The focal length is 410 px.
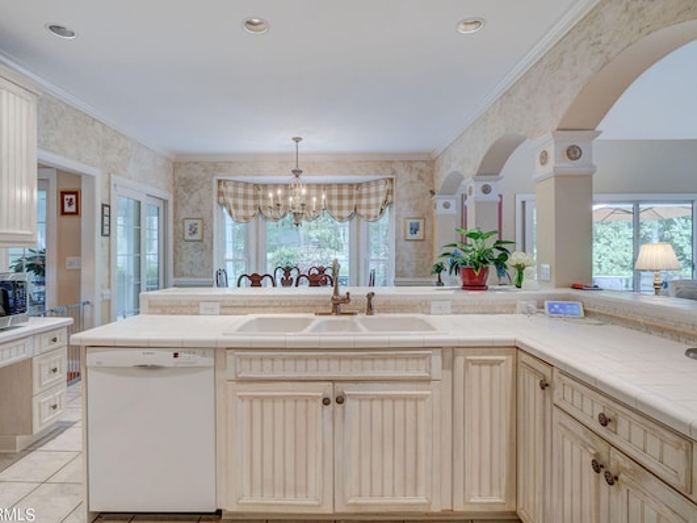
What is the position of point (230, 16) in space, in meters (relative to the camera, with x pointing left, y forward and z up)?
(0.67, 2.29, 1.39)

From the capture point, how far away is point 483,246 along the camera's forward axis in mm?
2614

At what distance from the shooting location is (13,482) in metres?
2.15

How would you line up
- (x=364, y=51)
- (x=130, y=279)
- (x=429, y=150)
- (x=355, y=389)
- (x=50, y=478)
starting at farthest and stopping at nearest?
1. (x=429, y=150)
2. (x=130, y=279)
3. (x=364, y=51)
4. (x=50, y=478)
5. (x=355, y=389)

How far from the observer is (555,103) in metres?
2.49

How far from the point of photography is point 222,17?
7.53 ft

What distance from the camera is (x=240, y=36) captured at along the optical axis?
2.50 m

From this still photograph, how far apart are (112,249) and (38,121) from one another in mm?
1398

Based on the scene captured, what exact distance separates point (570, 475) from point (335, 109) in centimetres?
337

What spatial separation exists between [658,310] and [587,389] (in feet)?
2.55

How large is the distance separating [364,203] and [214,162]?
2213 mm

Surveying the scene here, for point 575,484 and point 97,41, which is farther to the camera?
point 97,41

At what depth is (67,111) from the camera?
339 cm

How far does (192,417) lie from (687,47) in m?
4.29

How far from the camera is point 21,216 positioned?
8.22 feet

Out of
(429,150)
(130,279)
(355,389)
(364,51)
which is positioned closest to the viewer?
(355,389)

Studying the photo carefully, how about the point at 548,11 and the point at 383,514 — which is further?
the point at 548,11

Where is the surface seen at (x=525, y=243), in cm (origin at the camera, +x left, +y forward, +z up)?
(-246, 574, 25)

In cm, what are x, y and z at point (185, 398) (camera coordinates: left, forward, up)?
(71, 176, -60)

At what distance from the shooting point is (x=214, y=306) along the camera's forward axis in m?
2.36

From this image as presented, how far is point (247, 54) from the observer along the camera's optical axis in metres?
2.74

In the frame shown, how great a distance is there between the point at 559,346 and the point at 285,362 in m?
1.11

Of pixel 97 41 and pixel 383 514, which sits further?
pixel 97 41
